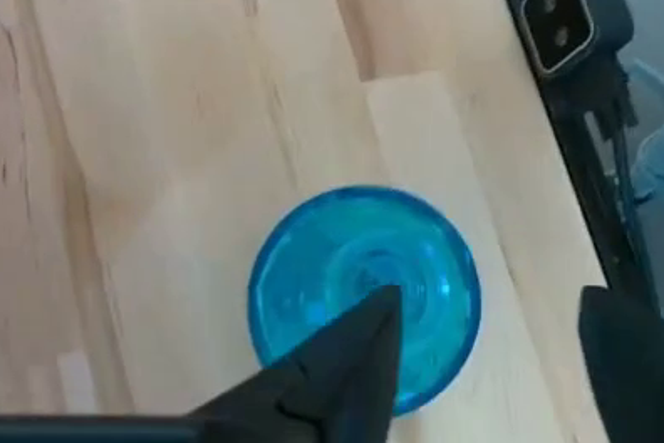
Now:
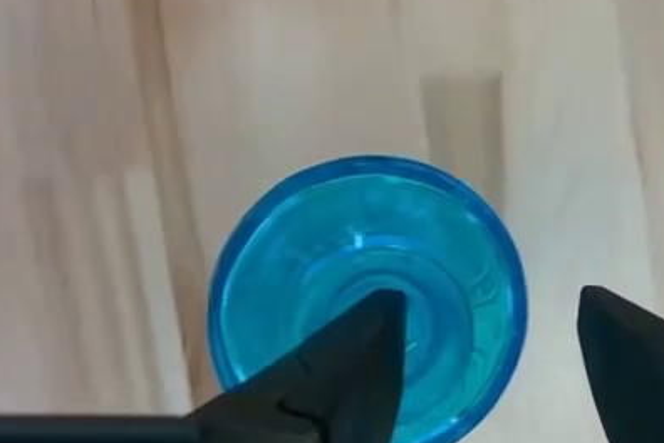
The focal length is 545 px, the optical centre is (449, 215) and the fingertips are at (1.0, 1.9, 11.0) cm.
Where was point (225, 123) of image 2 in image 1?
[152, 299]
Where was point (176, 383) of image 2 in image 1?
out of view
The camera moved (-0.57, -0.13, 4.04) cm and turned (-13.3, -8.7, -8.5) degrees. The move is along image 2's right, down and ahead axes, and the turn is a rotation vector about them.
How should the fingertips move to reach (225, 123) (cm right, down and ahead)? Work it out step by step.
In image 1: (152, 299)
Lens distortion: small
Corrected for the turn = (152, 299) rotated by (13.3, 8.7, 8.5) degrees = (252, 135)
Parallax in x = 252 - 225 = 27 px
Pixels from centre = 252 - 449 = -197 px
Depth = (focal length · move right - pixels from centre · move ahead) / parallax = (545 · (-0.57) - (-197) · 4.04) / 27 = (-310.65 - (-795.88)) / 27 = 485.23 / 27 = 18.0 cm
Right of the camera = (x - centre x) · depth / focal length = (225 - 449) · 18.0 / 545 = -7.4 cm
Down from the camera = (y - centre y) · depth / focal length = (123 - 215) · 18.0 / 545 = -3.0 cm
From the fingertips = (right, down, depth) - fingertips = (-7.4, -3.0, 18.0) - (1.0, 1.9, 11.0) = (-8.4, -4.9, 7.0) cm
Between the fingers? no
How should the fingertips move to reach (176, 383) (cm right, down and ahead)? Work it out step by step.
In image 1: out of view, so can't triangulate
Depth ≈ 17.9 cm
Right of the camera = (x - centre x) · depth / focal length = (176 - 449) · 17.9 / 545 = -9.0 cm
Down from the camera = (y - centre y) · depth / focal length = (383 - 215) · 17.9 / 545 = 5.5 cm
From the fingertips = (right, down, depth) - fingertips = (-9.0, 5.5, 17.9) - (1.0, 1.9, 11.0) = (-10.0, 3.6, 6.9) cm
Between the fingers? no
